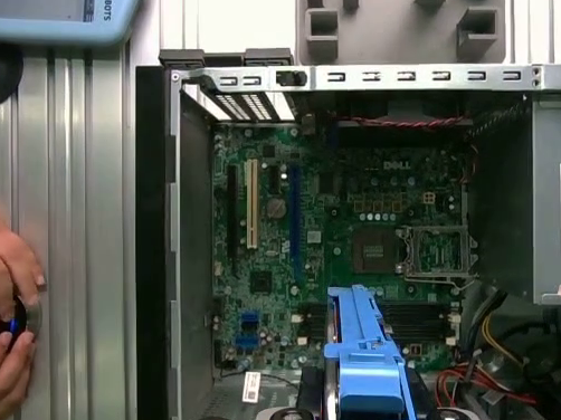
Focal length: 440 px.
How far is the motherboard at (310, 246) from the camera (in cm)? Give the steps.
Physical size ≈ 24.6 cm
Opposite edges: (213, 246), (470, 248)
Apparent size = √((470 - 213)² + (248 - 246)²) = 257 px
Distance from the camera = focal length × physical size / apparent size = 440 × 24.6 / 257 = 42.1 cm
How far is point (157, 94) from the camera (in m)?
0.281
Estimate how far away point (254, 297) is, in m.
0.434
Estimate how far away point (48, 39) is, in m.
0.427
